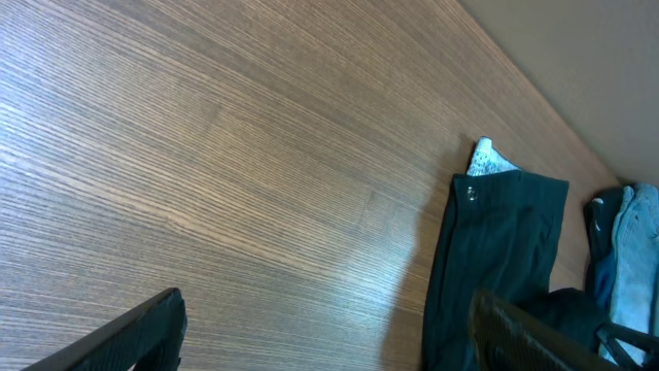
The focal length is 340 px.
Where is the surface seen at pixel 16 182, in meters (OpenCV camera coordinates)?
(-0.186, -0.002, 0.196)

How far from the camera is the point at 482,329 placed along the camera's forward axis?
8.7cm

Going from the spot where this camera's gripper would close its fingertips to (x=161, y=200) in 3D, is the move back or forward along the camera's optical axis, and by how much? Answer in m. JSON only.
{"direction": "forward", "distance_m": 0.142}

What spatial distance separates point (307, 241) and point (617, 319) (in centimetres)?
61.2

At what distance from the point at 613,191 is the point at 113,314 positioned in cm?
83.8

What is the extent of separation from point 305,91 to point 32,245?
0.734ft

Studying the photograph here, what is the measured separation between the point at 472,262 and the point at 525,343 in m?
0.36

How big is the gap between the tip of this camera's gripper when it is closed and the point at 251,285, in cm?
19.1

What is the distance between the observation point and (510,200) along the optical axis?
445 mm

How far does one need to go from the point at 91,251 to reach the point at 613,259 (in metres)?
0.78

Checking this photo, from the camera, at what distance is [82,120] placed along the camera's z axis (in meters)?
0.21

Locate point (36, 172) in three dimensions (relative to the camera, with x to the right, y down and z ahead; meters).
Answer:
(-0.179, -0.008, 0.201)

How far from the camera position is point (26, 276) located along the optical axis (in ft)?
0.65

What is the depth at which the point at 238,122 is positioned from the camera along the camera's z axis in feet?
0.88

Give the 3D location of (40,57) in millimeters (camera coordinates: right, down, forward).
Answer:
(-179, -80, 204)

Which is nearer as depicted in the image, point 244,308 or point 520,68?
point 244,308

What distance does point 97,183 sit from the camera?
0.22m

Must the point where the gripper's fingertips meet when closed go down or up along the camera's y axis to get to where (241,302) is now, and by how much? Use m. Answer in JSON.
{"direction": "down", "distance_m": 0.058}

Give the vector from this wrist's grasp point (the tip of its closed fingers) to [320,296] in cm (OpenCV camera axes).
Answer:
(-0.8, 6.6, 20.8)

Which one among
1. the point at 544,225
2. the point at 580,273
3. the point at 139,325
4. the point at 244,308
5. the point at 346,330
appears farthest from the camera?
the point at 580,273

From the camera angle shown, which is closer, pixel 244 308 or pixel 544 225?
pixel 244 308

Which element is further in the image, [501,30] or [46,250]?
[501,30]

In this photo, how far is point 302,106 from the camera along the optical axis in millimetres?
301

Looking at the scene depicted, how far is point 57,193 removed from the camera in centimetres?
20.6

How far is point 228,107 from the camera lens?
26.5cm

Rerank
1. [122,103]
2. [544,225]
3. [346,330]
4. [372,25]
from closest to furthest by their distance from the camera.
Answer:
[122,103] → [346,330] → [372,25] → [544,225]

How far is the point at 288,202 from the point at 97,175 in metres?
0.14
